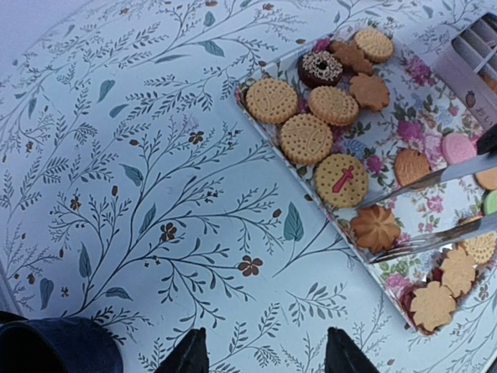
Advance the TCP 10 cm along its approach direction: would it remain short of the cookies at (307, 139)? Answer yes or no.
yes
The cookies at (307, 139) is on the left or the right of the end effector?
right
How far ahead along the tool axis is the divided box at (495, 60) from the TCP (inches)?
9.4 in
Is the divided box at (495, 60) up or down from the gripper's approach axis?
up
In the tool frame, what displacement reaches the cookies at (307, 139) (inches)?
right by 1.4 in / up by 1.1 in / forward by 7.1 in
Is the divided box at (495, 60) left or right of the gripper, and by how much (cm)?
right by 28.7 cm
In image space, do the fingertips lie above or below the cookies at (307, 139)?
below
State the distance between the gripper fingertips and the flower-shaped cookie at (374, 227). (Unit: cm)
16.3 cm
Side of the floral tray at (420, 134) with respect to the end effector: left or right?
right
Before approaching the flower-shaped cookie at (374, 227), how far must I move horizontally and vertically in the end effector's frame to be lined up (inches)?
right by 3.5 in / down by 1.3 in
